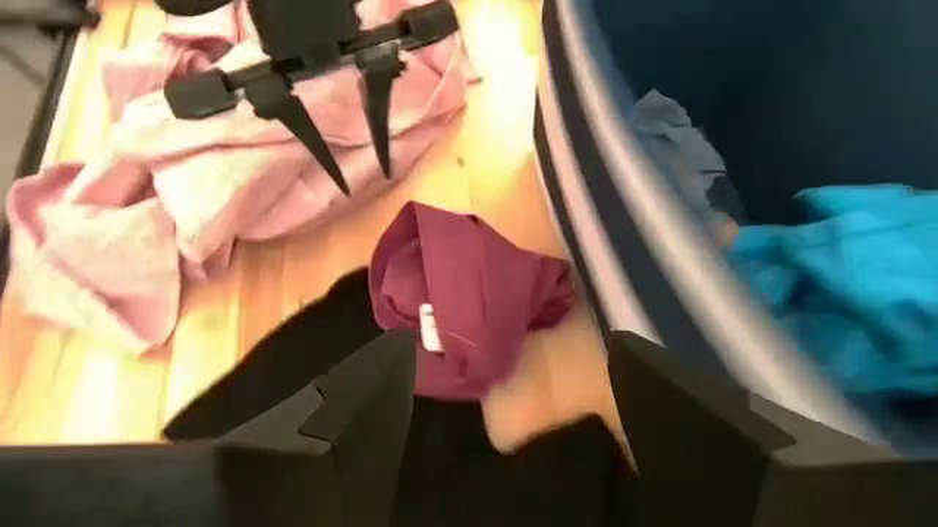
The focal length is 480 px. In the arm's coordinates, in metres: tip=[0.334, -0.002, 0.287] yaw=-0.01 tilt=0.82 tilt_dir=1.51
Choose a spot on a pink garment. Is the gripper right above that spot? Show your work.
Pink garment: pixel (128, 220)
Spot straight below the gripper: (469, 452)
Offset right in the picture ≈ -0.268 m
Offset up in the picture ≈ 0.164 m
Picture right, in the arm's axes = (cos(yaw), sin(yaw)) = (cos(-0.01), sin(-0.01)) = (1.000, -0.010)
Picture up, in the arm's axes = (-sin(yaw), cos(yaw)) = (0.010, 1.000)
Move = offset right · picture right + offset up · picture up = -0.268 · (1.000, -0.010) + 0.164 · (0.010, 1.000) = (-0.266, 0.167) m
New position = tip + move = (0.334, -0.002) + (-0.266, 0.167) = (0.068, 0.165) m
Distance to move = √((-0.266)² + 0.167²) = 0.314 m
Lined up (within 0.02 m)? 0.314 ≥ 0.02, so no
